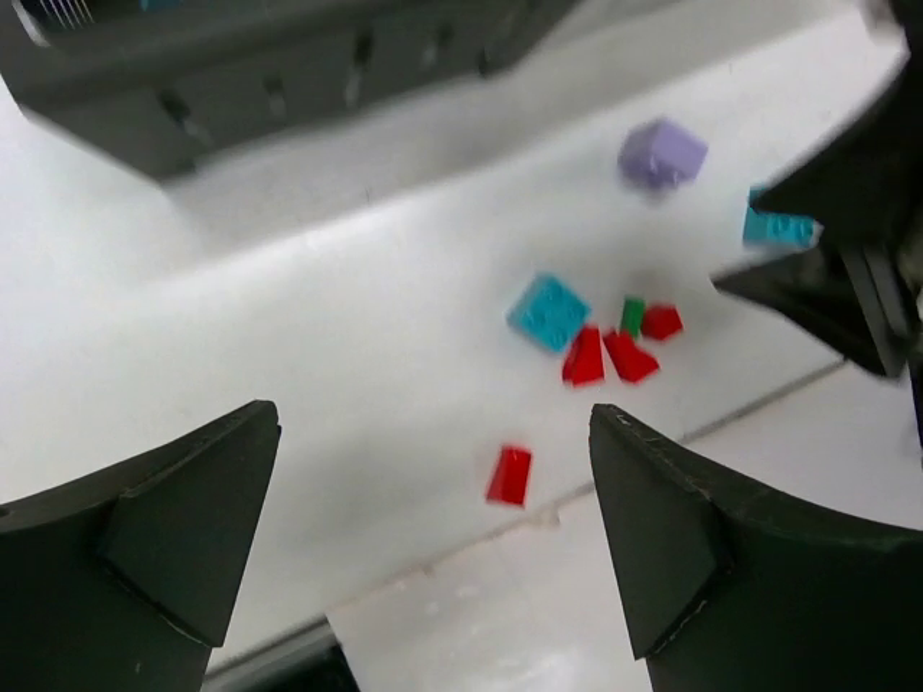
how far till the fingertips are even with the purple lego at (661, 157)
Use cm. Return JSON.
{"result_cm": 18}

Does the green brick lie closer than 50 centimeters to the tips of the claw? Return JSON.
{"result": true}

How far is it, along the gripper's heading, from the fingertips to the light blue lego at (550, 313) (cm)? Return JSON.
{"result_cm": 12}

In this picture, the light blue lego at (550, 313) is left of the gripper or right? Return JSON.
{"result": "right"}

Which direction, left or right, aligns the end effector with the purple lego at (661, 157)? Return JSON.
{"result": "right"}

